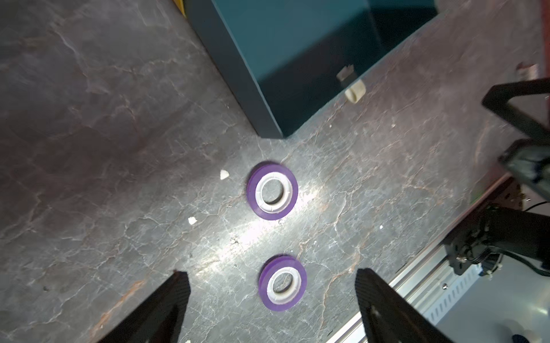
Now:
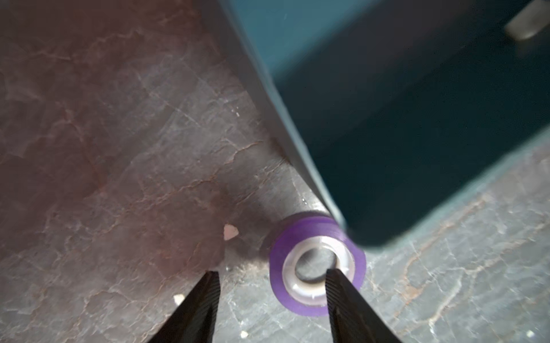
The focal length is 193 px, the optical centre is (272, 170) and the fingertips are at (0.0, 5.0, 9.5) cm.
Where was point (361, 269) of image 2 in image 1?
[296, 191]
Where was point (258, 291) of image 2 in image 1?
[241, 211]
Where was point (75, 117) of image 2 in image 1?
[131, 104]
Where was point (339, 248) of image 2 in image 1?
[284, 179]
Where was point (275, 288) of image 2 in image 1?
[251, 204]
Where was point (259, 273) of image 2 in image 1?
[241, 199]
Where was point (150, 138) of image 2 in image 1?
[177, 118]
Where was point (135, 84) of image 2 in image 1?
[170, 88]
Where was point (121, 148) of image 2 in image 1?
[159, 124]
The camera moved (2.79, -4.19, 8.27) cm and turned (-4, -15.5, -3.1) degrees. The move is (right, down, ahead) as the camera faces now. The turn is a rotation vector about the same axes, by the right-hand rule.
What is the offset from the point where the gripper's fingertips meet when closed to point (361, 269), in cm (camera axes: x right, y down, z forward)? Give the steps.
Match in image 1: (296, 191)
Lens distortion: small
Without the rotation = (296, 191) rotated by (4, 15.5, 3.1) degrees = (351, 181)
Disparity in y = 181 - 269 = -88 px
Pixels from centre = 181 - 170 = 11 px
Depth = (focal length * move down - pixels from centre * move ahead) / disparity = (193 * (-4.19) - 11 * 8.27) / (-88) = (-808.67 - 90.97) / (-88) = -899.64 / (-88) = 10.2 cm
Right of the camera: about 4.7 cm
Down from the camera: about 4.9 cm
Offset = (right, down, depth) - fingertips = (4.7, 4.9, 10.2) - (0.0, 5.0, 9.5) = (4.7, -0.1, 0.7) cm
Would closing now pinch that exact spot? maybe
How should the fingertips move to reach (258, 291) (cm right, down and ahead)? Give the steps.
Match in image 1: (241, 211)
Lens distortion: small
Without the rotation = (241, 211) rotated by (4, 15.5, 3.1) degrees = (292, 196)
Disparity in y = 196 - 291 = -95 px
Pixels from centre = 196 - 170 = 26 px
Depth = (focal length * move down - pixels from centre * move ahead) / disparity = (193 * (-4.19) - 26 * 8.27) / (-95) = (-808.67 - 215.02) / (-95) = -1023.69 / (-95) = 10.8 cm
Right of the camera: about -0.8 cm
Down from the camera: about 6.4 cm
Offset = (right, down, depth) - fingertips = (-0.8, 6.4, 10.8) - (0.0, 5.0, 9.5) = (-0.8, 1.4, 1.3) cm
Would closing now pinch that exact spot? maybe
